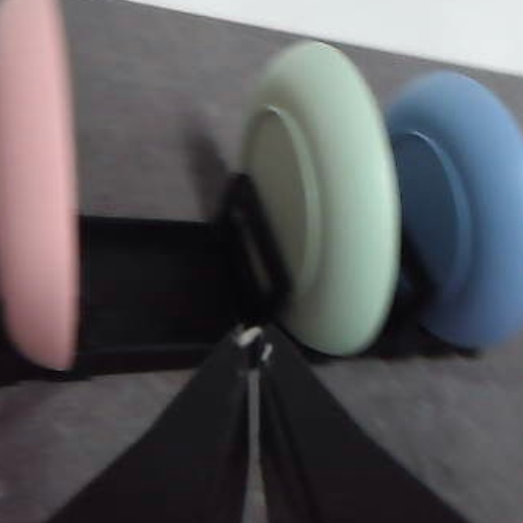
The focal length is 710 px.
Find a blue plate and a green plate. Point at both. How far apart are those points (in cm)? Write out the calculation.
Blue plate: at (470, 182), depth: about 43.0 cm
Green plate: at (316, 154), depth: about 38.4 cm
Offset in the image plane: about 9.8 cm
Depth offset = 43.0 - 38.4 = 4.6 cm
Straight-line distance = sqrt(offset in the image plane^2 + depth offset^2) = sqrt(9.8^2 + 4.6^2) = 10.8 cm
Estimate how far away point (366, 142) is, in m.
0.370
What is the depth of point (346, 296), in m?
0.389
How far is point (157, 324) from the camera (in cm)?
46.5
